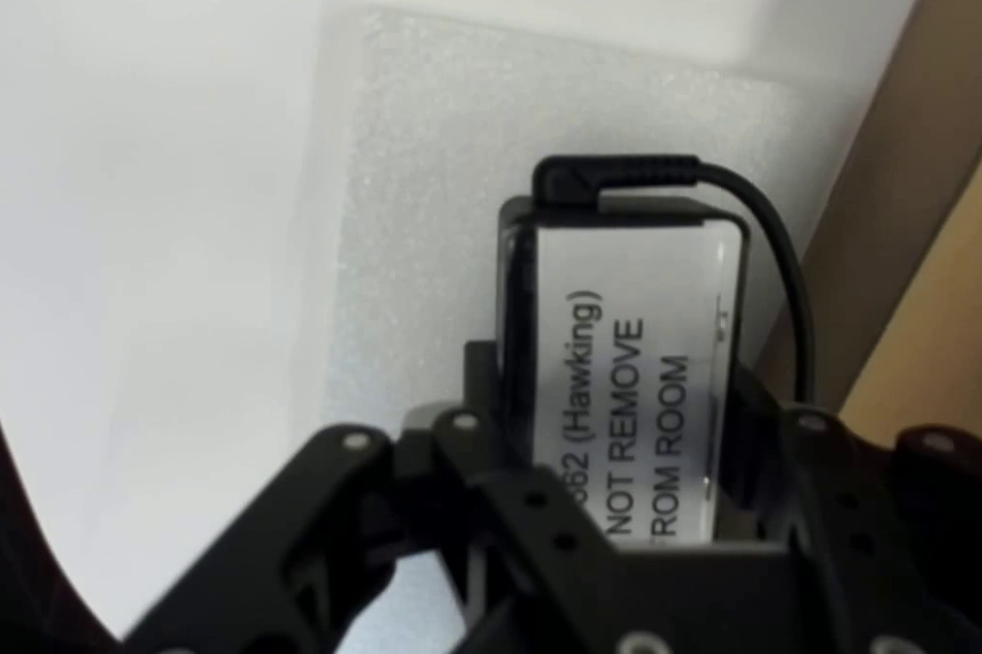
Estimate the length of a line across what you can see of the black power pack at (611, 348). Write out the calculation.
Real size ≈ 4.9 cm
Edge pixels: (497, 346), (735, 352)
Size in the image = sqrt((735 - 497)^2 + (352 - 346)^2) = 238 px
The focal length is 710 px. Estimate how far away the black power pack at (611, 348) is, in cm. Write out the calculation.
Distance from the camera = focal length * real size / size in the image = 710 * 4.9 / 238 = 14.6 cm
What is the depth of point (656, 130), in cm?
17.9
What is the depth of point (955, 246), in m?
0.194
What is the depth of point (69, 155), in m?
0.180
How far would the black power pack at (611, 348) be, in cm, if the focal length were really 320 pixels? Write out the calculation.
Distance from the camera = focal length * real size / size in the image = 320 * 4.9 / 238 = 6.6 cm
